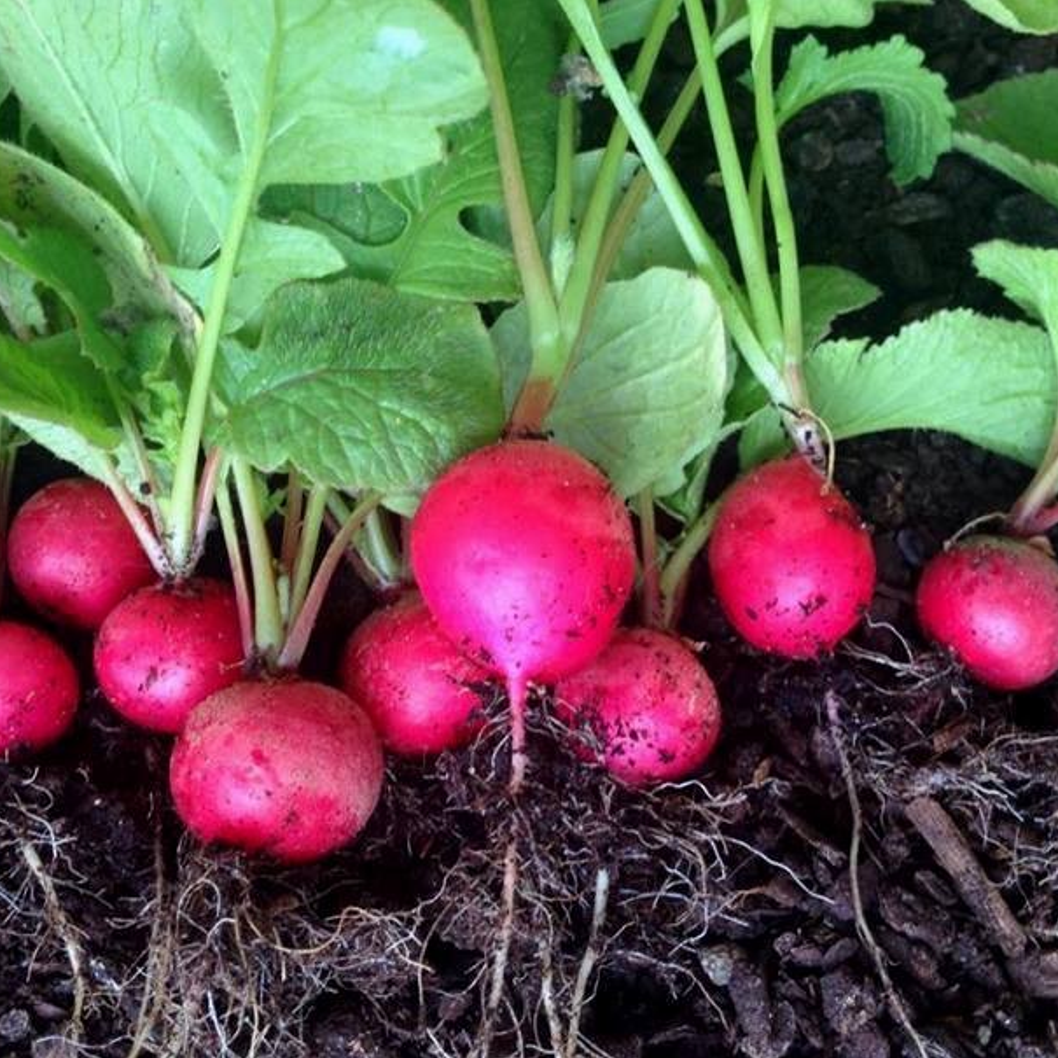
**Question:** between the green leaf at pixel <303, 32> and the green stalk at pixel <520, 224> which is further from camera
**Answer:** the green stalk

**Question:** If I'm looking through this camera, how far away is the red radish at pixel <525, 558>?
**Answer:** roughly 13.5 in

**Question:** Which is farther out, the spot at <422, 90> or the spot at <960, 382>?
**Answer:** the spot at <960, 382>

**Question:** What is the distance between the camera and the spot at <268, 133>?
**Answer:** roughly 13.2 in

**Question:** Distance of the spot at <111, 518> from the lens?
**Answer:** roughly 15.1 in

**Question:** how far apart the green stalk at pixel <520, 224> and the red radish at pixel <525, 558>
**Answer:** roughly 2.2 in

